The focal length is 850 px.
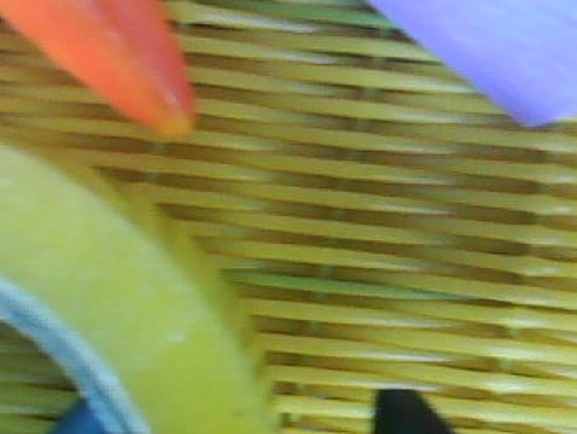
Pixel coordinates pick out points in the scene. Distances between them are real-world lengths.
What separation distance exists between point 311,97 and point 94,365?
7.0 centimetres

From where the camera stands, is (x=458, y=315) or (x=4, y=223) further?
(x=458, y=315)

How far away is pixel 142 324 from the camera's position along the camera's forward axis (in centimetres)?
9.6

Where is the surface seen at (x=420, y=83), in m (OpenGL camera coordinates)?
(0.023, 0.023, -0.150)

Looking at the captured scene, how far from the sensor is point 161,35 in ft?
0.443

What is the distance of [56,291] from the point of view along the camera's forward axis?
9.6 cm

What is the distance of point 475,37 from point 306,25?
0.123ft

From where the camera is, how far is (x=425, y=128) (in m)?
0.151

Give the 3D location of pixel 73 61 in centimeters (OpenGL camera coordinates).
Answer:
(-3.4, 2.4, -13.3)

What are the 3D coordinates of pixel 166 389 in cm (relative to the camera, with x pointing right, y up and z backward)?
(-1.4, -2.0, -9.7)

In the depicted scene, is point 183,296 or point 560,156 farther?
point 560,156

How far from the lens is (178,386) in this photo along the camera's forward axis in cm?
9.7

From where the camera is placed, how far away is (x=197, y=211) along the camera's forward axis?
15.0cm

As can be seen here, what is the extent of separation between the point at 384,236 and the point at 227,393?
61mm

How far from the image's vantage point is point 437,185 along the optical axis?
15.1cm

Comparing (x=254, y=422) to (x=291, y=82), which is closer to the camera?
(x=254, y=422)

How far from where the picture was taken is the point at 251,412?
0.097 metres

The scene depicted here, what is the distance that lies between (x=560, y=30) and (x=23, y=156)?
0.201ft

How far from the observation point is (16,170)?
0.313 feet
